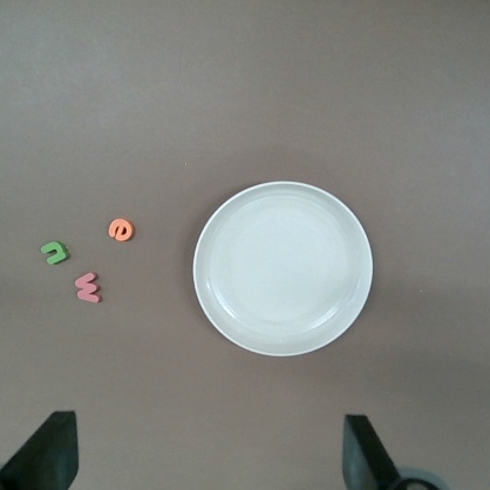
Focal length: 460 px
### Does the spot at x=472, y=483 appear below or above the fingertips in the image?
below

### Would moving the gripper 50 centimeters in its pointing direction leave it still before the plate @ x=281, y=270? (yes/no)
no

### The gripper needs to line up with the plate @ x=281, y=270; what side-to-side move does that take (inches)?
right 2.3 inches

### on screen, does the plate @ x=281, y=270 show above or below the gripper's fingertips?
above

